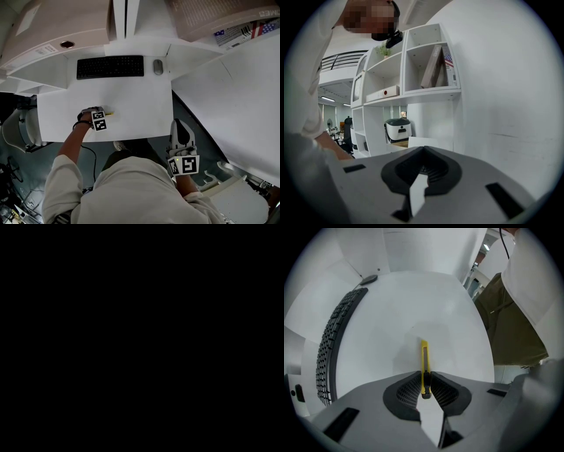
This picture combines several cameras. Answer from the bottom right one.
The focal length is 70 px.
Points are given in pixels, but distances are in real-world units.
How far is the spot at <370, 381> away from the spot at <426, 339>? Roughly is fine. Reply in plain English.
The distance is about 137 mm.

At what distance from the camera does the yellow utility knife at <425, 354> appear? Roughly is fine. Reply in plain English.
114 mm or so.

Give an estimate of the distance between the spot at <472, 302> and the yellow utility knife at <425, 354>. Roughly is fine. Reply in plain English.
~250 mm

Need depth of the spot at <440, 375> from the camera. Roughly is fine. Reply in plain English.
The depth is 86 mm.

Can you tell me which is farther away, the spot at <426, 339> or the spot at <452, 383>? Reply in plain English.
Probably the spot at <426, 339>.

